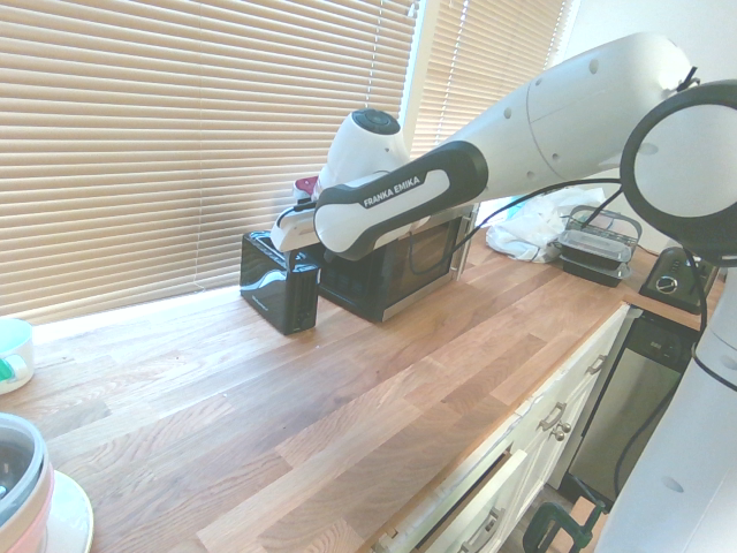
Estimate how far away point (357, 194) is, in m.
0.539
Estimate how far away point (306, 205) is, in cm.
70.4
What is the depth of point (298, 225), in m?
0.707
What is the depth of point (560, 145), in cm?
40.9
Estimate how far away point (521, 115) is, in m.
0.427
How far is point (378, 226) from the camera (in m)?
0.534
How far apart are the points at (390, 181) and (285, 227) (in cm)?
25.8
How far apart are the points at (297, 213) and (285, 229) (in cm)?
3.2
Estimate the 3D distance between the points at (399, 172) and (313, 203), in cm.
24.5
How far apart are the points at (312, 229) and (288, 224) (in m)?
0.055
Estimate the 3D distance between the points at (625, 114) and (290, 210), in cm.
45.7
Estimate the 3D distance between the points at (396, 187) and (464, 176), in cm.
8.0
